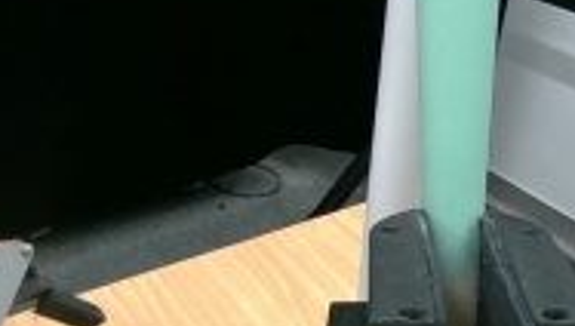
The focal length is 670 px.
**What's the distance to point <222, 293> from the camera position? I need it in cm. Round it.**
61

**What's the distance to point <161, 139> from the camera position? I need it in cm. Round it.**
168

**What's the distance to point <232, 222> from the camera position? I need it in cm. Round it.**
176

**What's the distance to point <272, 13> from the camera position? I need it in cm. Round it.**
169

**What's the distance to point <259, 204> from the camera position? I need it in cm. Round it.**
184

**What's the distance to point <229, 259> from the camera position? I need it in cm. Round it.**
66

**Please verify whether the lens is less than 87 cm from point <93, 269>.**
nope

